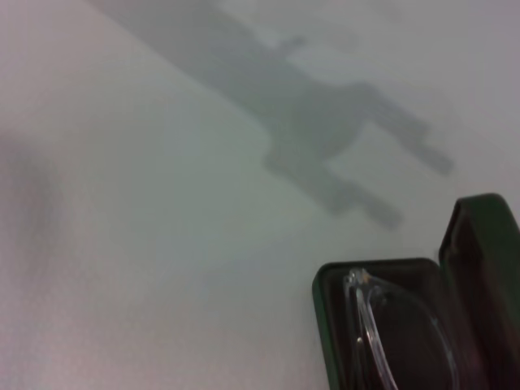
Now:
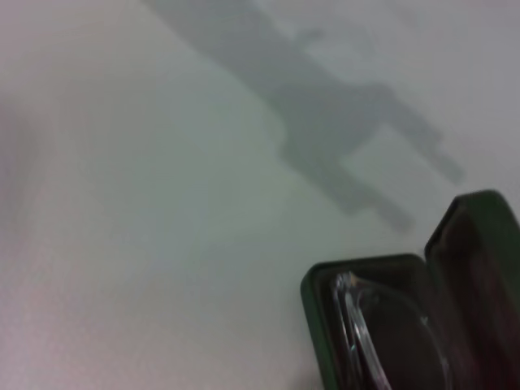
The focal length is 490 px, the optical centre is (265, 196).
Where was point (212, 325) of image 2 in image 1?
[231, 342]
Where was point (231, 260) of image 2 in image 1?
[246, 277]
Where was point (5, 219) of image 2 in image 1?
[29, 255]
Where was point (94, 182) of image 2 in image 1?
[110, 211]
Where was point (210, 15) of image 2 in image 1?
[211, 35]
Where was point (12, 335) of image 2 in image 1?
[42, 366]
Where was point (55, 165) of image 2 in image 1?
[72, 198]
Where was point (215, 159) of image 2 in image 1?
[225, 178]
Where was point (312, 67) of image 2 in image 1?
[316, 76]
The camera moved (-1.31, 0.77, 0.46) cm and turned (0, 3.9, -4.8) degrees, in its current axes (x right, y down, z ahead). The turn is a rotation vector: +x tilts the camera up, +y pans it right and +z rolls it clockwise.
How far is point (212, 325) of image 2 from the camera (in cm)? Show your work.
Match in image 1: (231, 342)
Lens distortion: small
Corrected for the turn = (231, 342) rotated by (0, -3.9, 4.8) degrees = (185, 338)
Disparity in x = 185 - 212 = -27 px
Pixels from centre = 185 - 265 = -80 px
Depth = (focal length * move right - pixels from centre * move ahead) / disparity = (490 * (-1.31) - (-80) * 0.46) / (-27) = (-641.9 - (-36.8)) / (-27) = -605.1 / (-27) = 22.4 cm
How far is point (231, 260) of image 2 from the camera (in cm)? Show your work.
Match in image 1: (246, 277)
Lens distortion: small
Corrected for the turn = (246, 277) rotated by (0, -3.9, 4.8) degrees = (206, 274)
Disparity in x = 206 - 231 = -25 px
Pixels from centre = 206 - 265 = -59 px
Depth = (focal length * move right - pixels from centre * move ahead) / disparity = (490 * (-1.31) - (-59) * 0.46) / (-25) = (-641.9 - (-27.14)) / (-25) = -614.76 / (-25) = 24.6 cm
